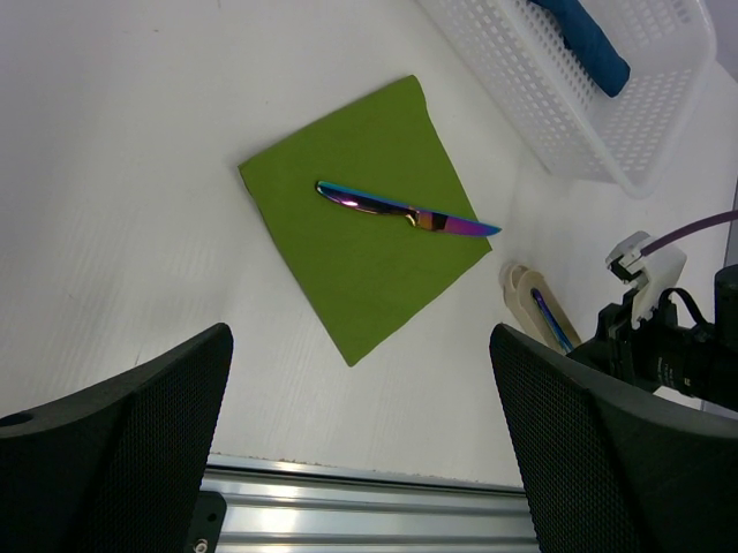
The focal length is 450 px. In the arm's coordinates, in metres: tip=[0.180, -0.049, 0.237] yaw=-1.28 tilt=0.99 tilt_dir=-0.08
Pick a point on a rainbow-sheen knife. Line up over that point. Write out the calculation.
Rainbow-sheen knife: at (427, 219)
Spot straight below the gripper: (220, 306)
Gap right in the picture ≈ 0.191 m
Gap up in the picture ≈ 0.079 m
Picture right, in the arm's axes = (cos(yaw), sin(yaw)) = (cos(-1.28), sin(-1.28)) = (0.287, -0.958)
Picture up, in the arm's axes = (-sin(yaw), cos(yaw)) = (0.958, 0.287)
Move = gap right × picture right + gap up × picture up = 0.191 × (0.287, -0.958) + 0.079 × (0.958, 0.287) = (0.130, -0.160) m
Goal = tip + move = (0.180, -0.049) + (0.130, -0.160) = (0.310, -0.209) m
Length of the move = √(0.130² + (-0.160)²) = 0.206 m
Lined up already (within 0.02 m)? 0.206 ≥ 0.02, so no
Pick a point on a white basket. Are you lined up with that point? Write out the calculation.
White basket: at (588, 135)
Spot straight below the gripper: (220, 306)
Gap right in the picture ≈ 0.295 m
Gap up in the picture ≈ 0.149 m
Picture right, in the arm's axes = (cos(yaw), sin(yaw)) = (cos(-1.28), sin(-1.28)) = (0.287, -0.958)
Picture up, in the arm's axes = (-sin(yaw), cos(yaw)) = (0.958, 0.287)
Move = gap right × picture right + gap up × picture up = 0.295 × (0.287, -0.958) + 0.149 × (0.958, 0.287) = (0.227, -0.240) m
Goal = tip + move = (0.180, -0.049) + (0.227, -0.240) = (0.407, -0.289) m
Length of the move = √(0.227² + (-0.240)²) = 0.330 m
Lined up (within 0.02 m)? 0.330 ≥ 0.02, so no
